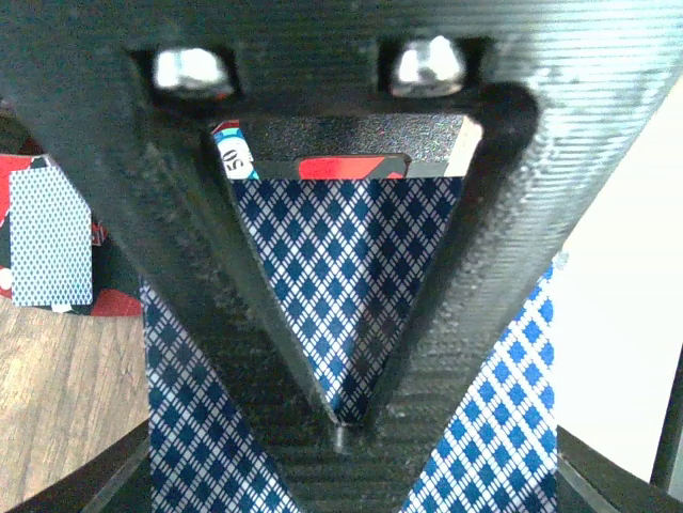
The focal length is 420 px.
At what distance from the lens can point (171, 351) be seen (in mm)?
63

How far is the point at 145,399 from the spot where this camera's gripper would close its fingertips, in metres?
0.196

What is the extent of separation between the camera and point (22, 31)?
1.40 inches

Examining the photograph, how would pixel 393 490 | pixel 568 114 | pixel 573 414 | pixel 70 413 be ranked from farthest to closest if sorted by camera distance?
pixel 70 413
pixel 573 414
pixel 393 490
pixel 568 114

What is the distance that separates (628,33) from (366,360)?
49mm

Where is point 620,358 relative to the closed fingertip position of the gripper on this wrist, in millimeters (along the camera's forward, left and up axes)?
(122, -144, -17)

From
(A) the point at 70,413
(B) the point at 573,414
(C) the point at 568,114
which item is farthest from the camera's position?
(A) the point at 70,413

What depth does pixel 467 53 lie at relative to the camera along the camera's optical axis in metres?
0.036

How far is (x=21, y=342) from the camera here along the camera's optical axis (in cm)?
25.8

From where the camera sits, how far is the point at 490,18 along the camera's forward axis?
3.5cm

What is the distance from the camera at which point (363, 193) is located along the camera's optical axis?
64 mm

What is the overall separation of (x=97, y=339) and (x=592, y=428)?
0.934ft

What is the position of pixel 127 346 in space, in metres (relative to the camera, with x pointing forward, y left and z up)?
(0.249, 0.131, -0.052)

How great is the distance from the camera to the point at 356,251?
2.52 inches

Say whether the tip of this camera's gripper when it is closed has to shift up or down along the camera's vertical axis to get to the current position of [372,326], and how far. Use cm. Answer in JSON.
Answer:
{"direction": "up", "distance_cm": 2.5}

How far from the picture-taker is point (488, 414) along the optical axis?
6.4cm

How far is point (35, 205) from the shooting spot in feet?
0.837

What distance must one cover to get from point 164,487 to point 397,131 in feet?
0.324

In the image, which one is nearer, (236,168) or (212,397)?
(212,397)

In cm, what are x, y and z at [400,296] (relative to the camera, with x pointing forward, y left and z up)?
(6.3, -0.8, -0.6)

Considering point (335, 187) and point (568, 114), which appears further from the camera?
point (335, 187)

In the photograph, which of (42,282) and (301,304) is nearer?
(301,304)

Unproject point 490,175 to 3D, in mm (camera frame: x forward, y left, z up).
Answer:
(43, -15, 9)

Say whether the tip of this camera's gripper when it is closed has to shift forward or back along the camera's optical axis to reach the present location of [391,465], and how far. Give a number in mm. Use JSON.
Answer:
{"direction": "back", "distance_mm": 36}

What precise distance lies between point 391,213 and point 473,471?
0.041 m

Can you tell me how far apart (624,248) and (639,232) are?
12 millimetres

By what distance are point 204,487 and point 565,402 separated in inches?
8.27
